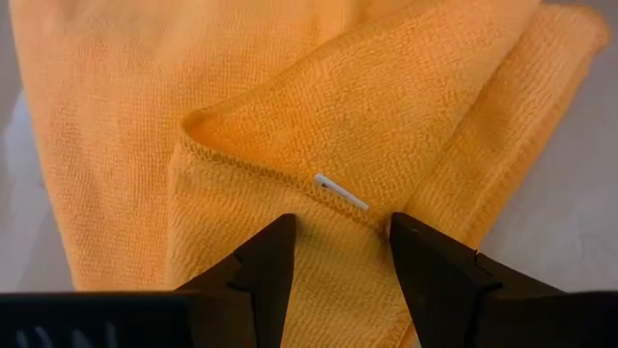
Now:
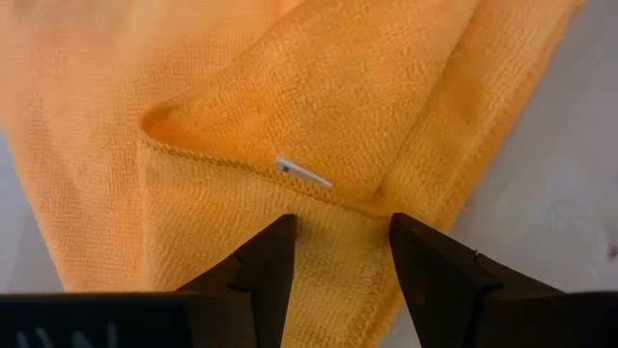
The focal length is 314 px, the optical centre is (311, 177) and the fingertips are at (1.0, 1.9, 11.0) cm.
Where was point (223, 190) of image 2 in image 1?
[257, 203]
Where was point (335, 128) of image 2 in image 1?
[369, 146]
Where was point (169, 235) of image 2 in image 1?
[198, 246]
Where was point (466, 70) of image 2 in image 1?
[494, 101]
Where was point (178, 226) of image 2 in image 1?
[207, 238]
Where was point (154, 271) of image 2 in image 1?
[180, 281]
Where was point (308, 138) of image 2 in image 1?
[341, 154]
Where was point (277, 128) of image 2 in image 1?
[311, 142]
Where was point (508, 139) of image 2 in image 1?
[534, 170]
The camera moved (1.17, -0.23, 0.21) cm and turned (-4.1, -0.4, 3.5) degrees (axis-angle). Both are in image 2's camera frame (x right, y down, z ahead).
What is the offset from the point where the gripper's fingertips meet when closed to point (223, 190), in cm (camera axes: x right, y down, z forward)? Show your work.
Same point in image 1: (257, 203)
Lens distortion: small
Corrected for the turn = (257, 203) rotated by (4.1, 0.4, -3.5) degrees = (260, 184)
Disparity in x = 260 − 223 = 37 px
Pixels from centre = 260 − 311 = -51 px
Depth = (focal length × move right − pixels from centre × move ahead) / disparity = (314 × 1.17 − (-51) × 0.21) / 37 = (367.38 − (-10.71)) / 37 = 378.09 / 37 = 10.2 cm
Right of the camera = (x − centre x) × depth / focal length = (223 − 311) × 10.2 / 314 = -2.9 cm
Down from the camera = (y − centre y) × depth / focal length = (190 − 177) × 10.2 / 314 = 0.4 cm
From the fingertips = (right, down, depth) − fingertips = (-2.9, 0.4, 10.2) − (1.0, 1.9, 11.0) = (-3.9, -1.5, -0.8) cm
Between the fingers? maybe
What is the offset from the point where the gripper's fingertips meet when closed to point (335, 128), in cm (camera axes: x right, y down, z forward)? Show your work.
Same point in image 1: (369, 146)
Lens distortion: small
Corrected for the turn = (369, 146) rotated by (4.1, 0.4, -3.5) degrees = (369, 119)
Disparity in x = 369 − 335 = 34 px
Pixels from centre = 369 − 311 = 58 px
Depth = (focal length × move right − pixels from centre × move ahead) / disparity = (314 × 1.17 − 58 × 0.21) / 34 = (367.38 − 12.18) / 34 = 355.2 / 34 = 10.4 cm
Right of the camera = (x − centre x) × depth / focal length = (335 − 311) × 10.4 / 314 = 0.8 cm
Down from the camera = (y − centre y) × depth / focal length = (128 − 177) × 10.4 / 314 = -1.6 cm
From the fingertips = (right, down, depth) − fingertips = (0.8, -1.6, 10.4) − (1.0, 1.9, 11.0) = (-0.2, -3.5, -0.6) cm
Between the fingers? no
